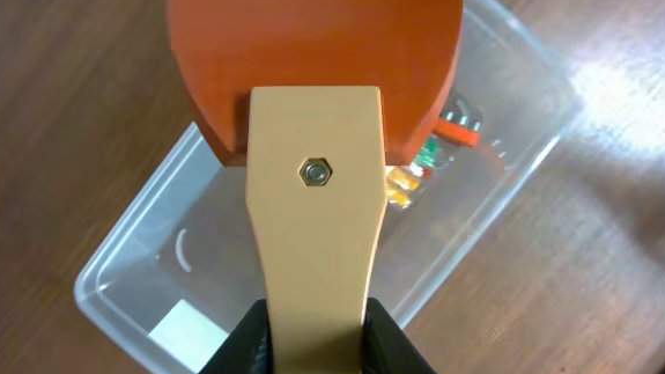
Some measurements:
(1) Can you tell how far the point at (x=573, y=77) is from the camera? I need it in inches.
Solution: 13.5 inches from the camera.
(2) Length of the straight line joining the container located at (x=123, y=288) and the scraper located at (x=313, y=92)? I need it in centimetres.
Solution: My estimate is 26.1 centimetres.
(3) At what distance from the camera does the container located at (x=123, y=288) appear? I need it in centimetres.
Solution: I'd say 27.0 centimetres.
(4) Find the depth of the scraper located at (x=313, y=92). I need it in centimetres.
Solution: Close to 7.9 centimetres.
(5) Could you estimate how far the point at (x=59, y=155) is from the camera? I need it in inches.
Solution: 12.8 inches from the camera.
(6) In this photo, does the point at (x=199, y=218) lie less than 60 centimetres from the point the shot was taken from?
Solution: Yes.
